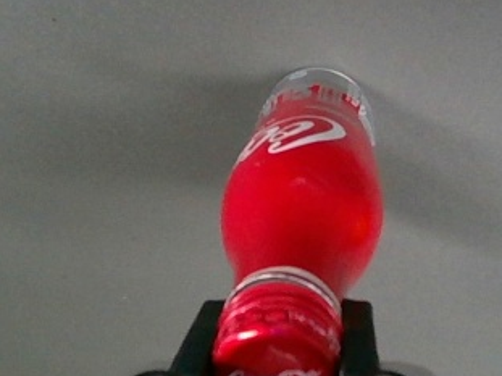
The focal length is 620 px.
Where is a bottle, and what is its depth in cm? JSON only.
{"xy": [302, 204], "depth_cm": 16.1}
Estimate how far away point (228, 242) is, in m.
0.17
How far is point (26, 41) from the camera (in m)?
0.30
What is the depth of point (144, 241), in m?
0.32
